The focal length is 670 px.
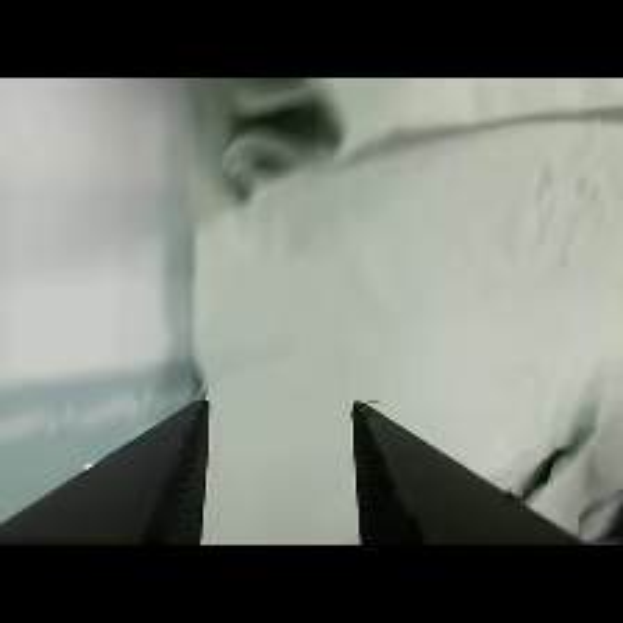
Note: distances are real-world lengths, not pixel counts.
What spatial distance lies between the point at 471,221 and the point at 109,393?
0.240m

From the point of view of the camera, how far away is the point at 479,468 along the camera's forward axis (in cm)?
51.4

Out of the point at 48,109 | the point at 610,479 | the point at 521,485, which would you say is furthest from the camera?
the point at 610,479

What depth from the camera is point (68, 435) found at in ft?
0.862

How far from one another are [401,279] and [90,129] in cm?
19.8

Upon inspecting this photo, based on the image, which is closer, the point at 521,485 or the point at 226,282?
the point at 226,282

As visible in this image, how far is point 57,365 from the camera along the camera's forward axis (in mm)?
250

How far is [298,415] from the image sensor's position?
35.2 cm

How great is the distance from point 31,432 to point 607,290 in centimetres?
48.6

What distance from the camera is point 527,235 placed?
17.60 inches

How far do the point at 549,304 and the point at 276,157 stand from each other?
0.301 m

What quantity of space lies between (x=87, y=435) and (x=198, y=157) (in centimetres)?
12.0

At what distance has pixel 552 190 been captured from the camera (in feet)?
1.472

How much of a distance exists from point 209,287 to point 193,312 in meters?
0.013

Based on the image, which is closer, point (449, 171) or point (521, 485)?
point (449, 171)

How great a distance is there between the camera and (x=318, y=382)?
354 millimetres

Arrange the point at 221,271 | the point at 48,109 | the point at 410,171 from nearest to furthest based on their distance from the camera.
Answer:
1. the point at 48,109
2. the point at 221,271
3. the point at 410,171

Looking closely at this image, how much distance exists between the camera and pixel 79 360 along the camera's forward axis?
0.255m

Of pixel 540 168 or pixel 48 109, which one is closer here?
pixel 48 109

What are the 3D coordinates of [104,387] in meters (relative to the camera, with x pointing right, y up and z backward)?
(-0.074, -0.026, -0.267)

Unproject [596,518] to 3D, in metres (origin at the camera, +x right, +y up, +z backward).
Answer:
(0.341, -0.219, -0.743)

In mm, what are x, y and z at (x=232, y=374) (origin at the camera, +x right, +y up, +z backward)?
(-27, -24, -311)

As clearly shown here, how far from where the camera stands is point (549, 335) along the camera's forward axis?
1.701 feet
